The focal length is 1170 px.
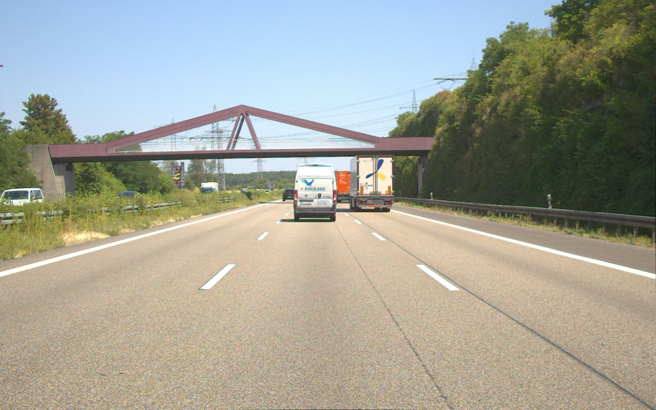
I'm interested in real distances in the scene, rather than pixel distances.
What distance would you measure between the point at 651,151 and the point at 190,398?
40.7 metres

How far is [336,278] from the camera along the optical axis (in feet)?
64.5

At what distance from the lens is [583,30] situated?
6999 cm

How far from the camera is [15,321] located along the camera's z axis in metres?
13.3

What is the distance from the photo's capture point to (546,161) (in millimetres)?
64704

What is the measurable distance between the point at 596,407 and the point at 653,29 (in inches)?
1583

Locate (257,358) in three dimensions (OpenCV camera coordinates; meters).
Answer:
(-0.61, 1.39, 10.42)

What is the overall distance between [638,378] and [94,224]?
95.8 feet

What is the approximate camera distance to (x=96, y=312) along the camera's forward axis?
14.2 metres

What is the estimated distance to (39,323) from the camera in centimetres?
1304

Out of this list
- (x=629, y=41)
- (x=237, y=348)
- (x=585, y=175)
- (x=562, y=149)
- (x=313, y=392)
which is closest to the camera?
(x=313, y=392)

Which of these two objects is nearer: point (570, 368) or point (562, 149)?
point (570, 368)

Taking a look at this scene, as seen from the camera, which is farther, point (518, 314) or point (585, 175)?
point (585, 175)

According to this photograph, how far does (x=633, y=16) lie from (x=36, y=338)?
1970 inches

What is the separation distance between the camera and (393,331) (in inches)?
494

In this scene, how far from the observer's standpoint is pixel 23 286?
1768 cm

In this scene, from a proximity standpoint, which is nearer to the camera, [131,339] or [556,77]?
[131,339]

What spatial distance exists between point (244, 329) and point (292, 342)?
1104 mm

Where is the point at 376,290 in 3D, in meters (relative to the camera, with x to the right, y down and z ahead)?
(0.76, 1.33, 17.59)

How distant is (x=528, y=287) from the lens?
59.4ft

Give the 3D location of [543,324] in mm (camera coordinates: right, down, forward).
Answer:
(2479, 1392, 13310)

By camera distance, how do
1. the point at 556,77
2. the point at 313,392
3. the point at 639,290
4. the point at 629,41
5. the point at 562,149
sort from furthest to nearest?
the point at 556,77 > the point at 562,149 > the point at 629,41 > the point at 639,290 > the point at 313,392

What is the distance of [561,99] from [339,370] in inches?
2240
